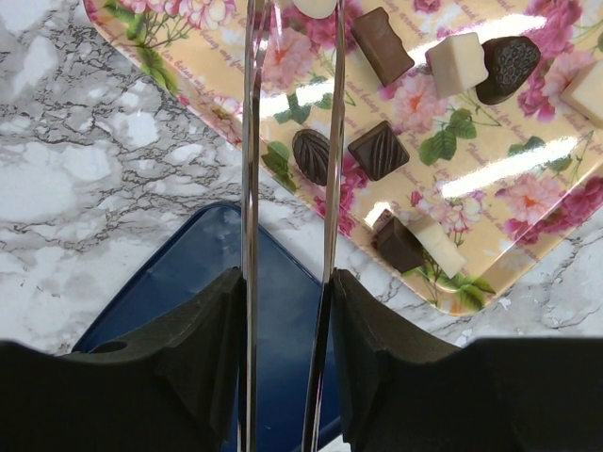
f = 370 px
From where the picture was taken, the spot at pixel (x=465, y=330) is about 25.4 centimetres away.
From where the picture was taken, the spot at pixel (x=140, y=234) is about 25.2 centimetres away.
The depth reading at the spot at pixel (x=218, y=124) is 21.2 centimetres.
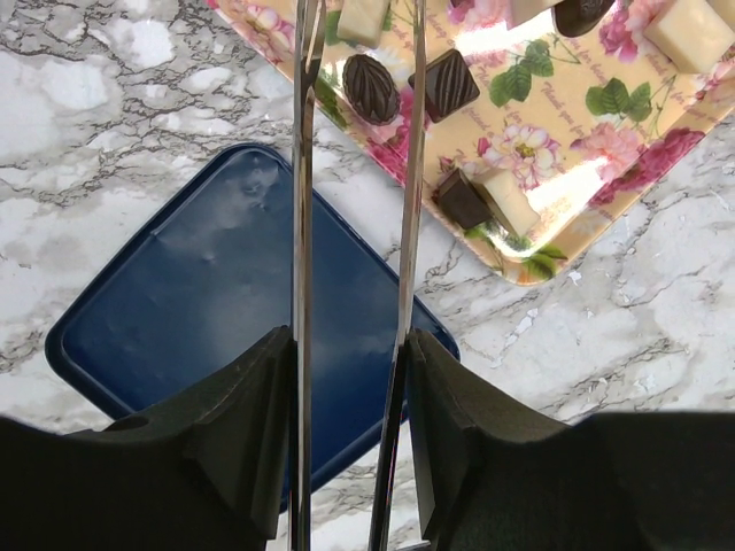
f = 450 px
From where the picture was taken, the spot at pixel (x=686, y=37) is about 21.0 centimetres away.
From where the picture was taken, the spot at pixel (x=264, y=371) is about 10.9 centimetres away.
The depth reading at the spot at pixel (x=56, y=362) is 26.4 centimetres.
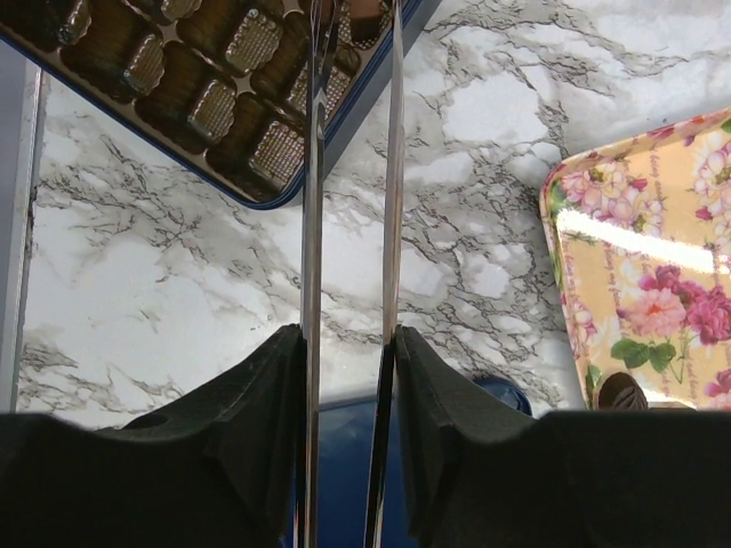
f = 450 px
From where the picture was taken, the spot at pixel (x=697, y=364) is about 27.0 centimetres away.
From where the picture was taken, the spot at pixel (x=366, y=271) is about 27.9 centimetres away.
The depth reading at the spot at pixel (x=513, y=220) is 26.7 centimetres.
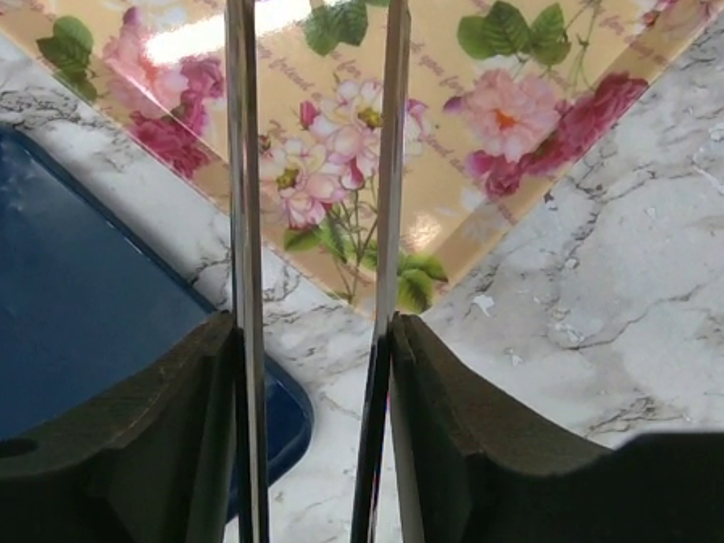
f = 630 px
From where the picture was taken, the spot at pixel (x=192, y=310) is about 25.4 centimetres away.
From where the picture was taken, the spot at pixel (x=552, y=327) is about 24.7 centimetres away.
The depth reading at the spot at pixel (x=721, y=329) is 24.3 centimetres.
